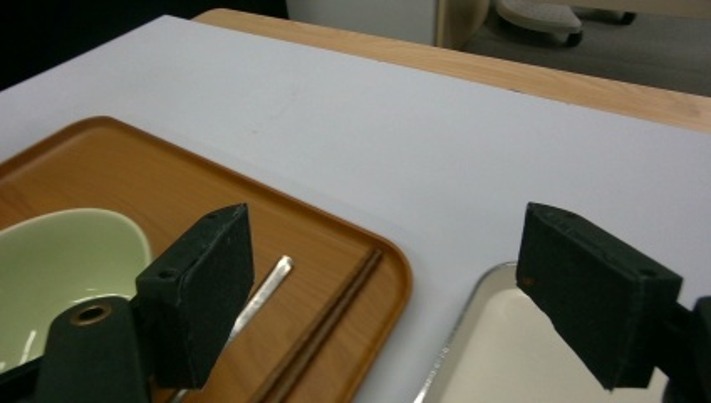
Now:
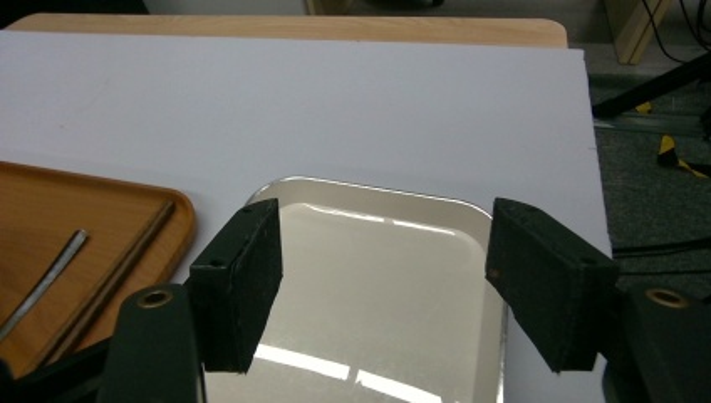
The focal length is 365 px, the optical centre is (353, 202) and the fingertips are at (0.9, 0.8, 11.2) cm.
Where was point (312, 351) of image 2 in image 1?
out of view
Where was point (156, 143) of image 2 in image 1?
[352, 174]
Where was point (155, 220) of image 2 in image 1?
[364, 268]
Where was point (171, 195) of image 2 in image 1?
[382, 244]
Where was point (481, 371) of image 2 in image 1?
out of view
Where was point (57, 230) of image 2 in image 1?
[261, 249]
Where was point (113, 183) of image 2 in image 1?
[320, 214]
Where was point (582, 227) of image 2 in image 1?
out of view
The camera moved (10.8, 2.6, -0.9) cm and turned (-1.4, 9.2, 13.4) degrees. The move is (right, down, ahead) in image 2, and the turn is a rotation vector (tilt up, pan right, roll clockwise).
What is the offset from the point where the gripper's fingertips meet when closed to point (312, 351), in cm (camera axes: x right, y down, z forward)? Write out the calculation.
Same point in image 1: out of view, so can't triangulate
Depth ≈ 17.6 cm
Right of the camera = (x − centre x) × depth ÷ focal length = (312 − 353) × 17.6 ÷ 365 = -2.0 cm
Down from the camera = (y − centre y) × depth ÷ focal length = (351 − 202) × 17.6 ÷ 365 = 7.2 cm
From the fingertips = (right, down, depth) − fingertips = (-2.0, 7.2, 17.6) − (0.9, 0.8, 11.2) = (-2.9, 6.4, 6.4) cm
Would closing now pinch that exact spot? no
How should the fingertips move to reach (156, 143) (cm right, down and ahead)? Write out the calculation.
Same point in image 1: (352, 174)
Lens distortion: small
With the camera's turn undone = (352, 174) rotated by (1.4, -9.2, -13.4) degrees = (286, 173)
Parallax in x = 286 − 156 = 130 px
Pixels from centre = 286 − 353 = -67 px
Depth = (focal length × move right − pixels from centre × move ahead) ÷ parallax = (365 × 10.8 − (-67) × (-0.9)) ÷ 130 = (3942 − 60.3) ÷ 130 = 3881.7 ÷ 130 = 29.9 cm
Right of the camera = (x − centre x) × depth ÷ focal length = (156 − 353) × 29.9 ÷ 365 = -16.1 cm
Down from the camera = (y − centre y) × depth ÷ focal length = (143 − 202) × 29.9 ÷ 365 = -4.8 cm
From the fingertips = (right, down, depth) − fingertips = (-16.1, -4.8, 29.9) − (0.9, 0.8, 11.2) = (-17.0, -5.6, 18.7) cm
Would closing now pinch that exact spot? no
